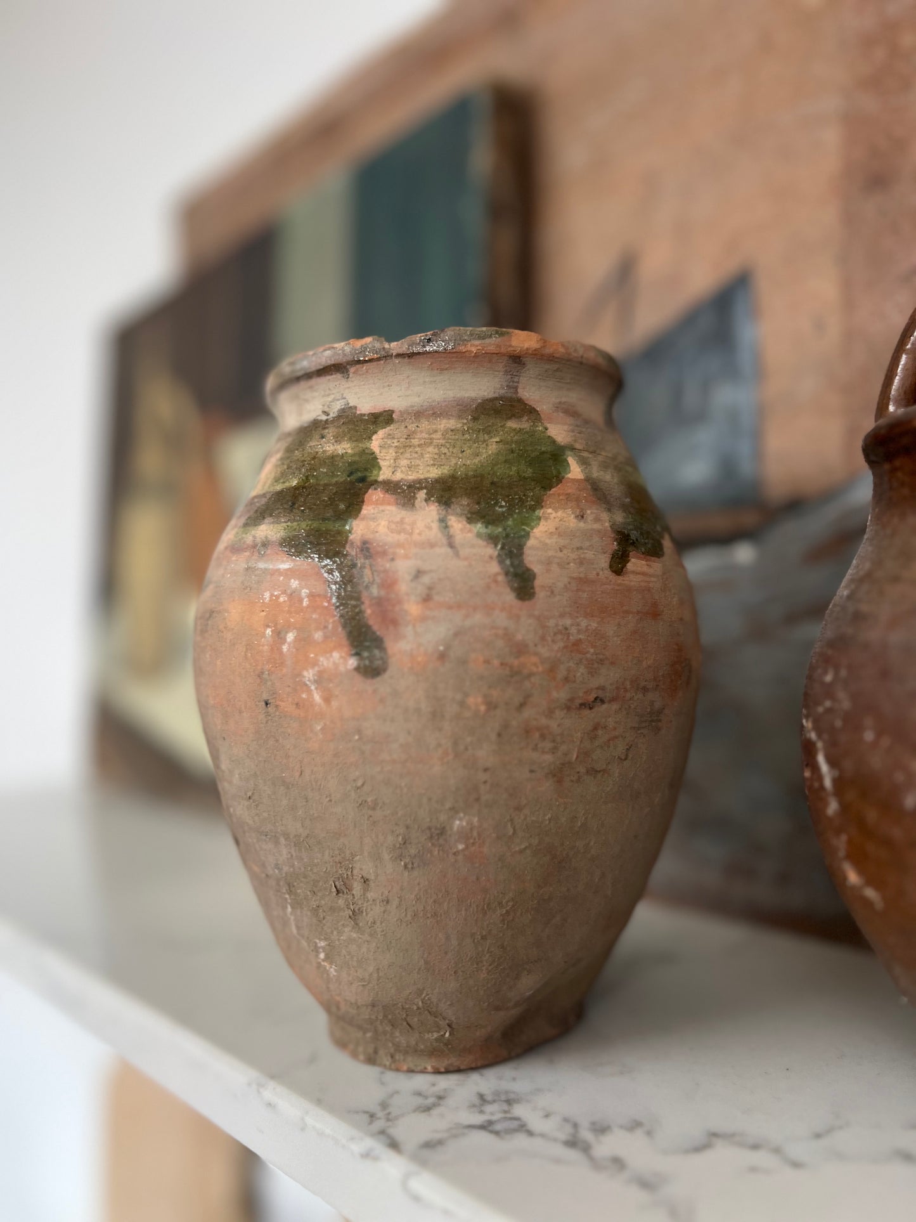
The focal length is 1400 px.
The distance from the camera to the spot at pixel (728, 281) is 62.6cm.
distance from the spot at pixel (728, 281) to the pot foot at (452, 1042) is roughly 35.4cm
The direct distance between the pot neck at (444, 385) and the pot lip at (433, 346) works out to 1.3cm.
From where the picture was taken, the pot foot at (452, 1042) is about 46.2cm away.
The spot at pixel (857, 406) and the spot at pixel (463, 406) are 20.3cm apart.
From where the picture was taken, the pot lip at (433, 346) is about 44.7cm away.
The z-distance from the camera to the spot at pixel (857, 406) is 57.2cm.
From the lens, the pot neck at (444, 385) is about 45.1cm away.
